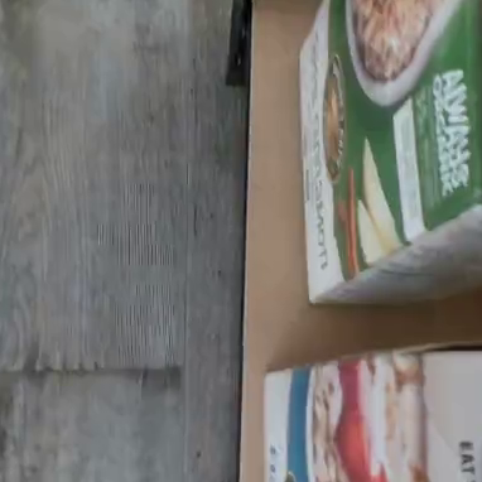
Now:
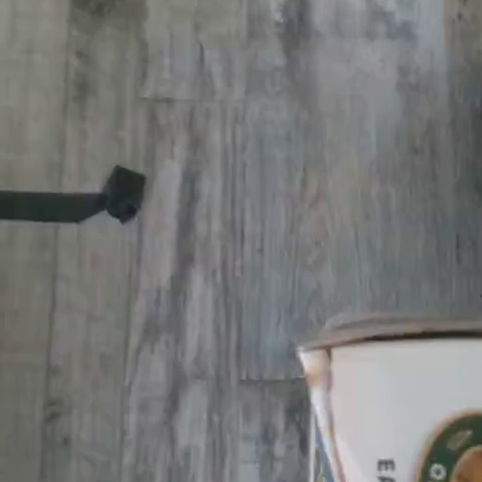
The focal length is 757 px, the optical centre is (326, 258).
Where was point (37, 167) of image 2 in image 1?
out of view
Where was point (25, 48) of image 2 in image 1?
out of view
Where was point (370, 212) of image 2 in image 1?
[96, 182]
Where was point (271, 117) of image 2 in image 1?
out of view
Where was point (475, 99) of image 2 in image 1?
[218, 66]
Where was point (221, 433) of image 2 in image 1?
out of view
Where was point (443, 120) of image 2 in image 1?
[183, 87]
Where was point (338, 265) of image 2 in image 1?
[56, 240]
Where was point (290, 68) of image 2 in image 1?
[9, 21]
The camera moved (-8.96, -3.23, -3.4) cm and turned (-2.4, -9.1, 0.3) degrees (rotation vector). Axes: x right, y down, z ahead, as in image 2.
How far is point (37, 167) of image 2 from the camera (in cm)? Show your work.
Same point in image 1: out of view, so can't triangulate
Depth by eye: about 48.9 cm
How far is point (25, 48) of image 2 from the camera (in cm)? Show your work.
Same point in image 1: out of view, so can't triangulate
Depth by eye: about 50.1 cm
